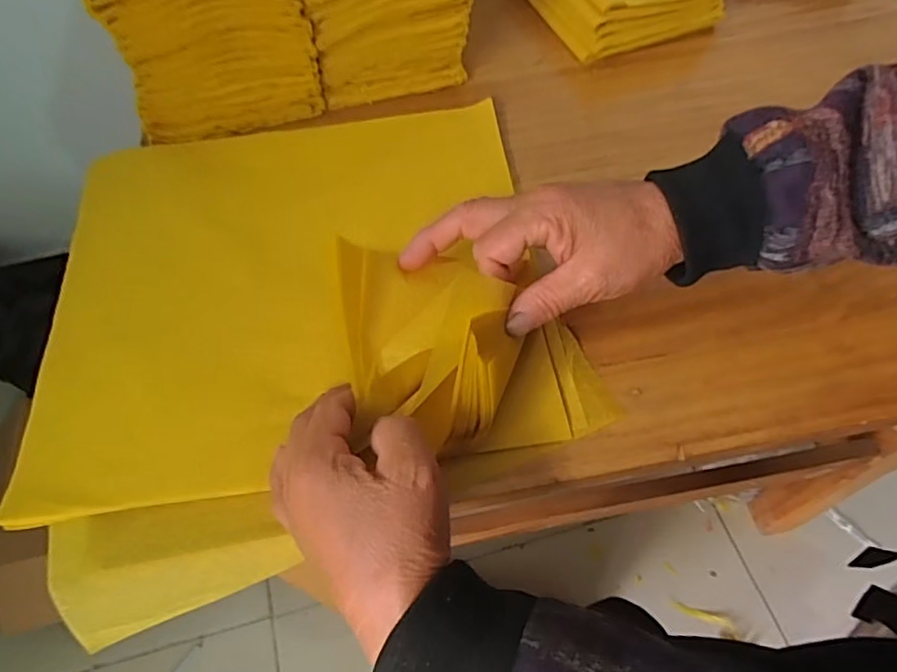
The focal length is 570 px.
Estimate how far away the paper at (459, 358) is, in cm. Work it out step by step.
Opposite edges: (354, 400), (610, 400)
Physical span ≈ 14.1 cm
Apparent span = 610 - 354 = 256 px
Depth = focal length × physical span / apparent span = 570 × 14.1 / 256 = 31.4 cm
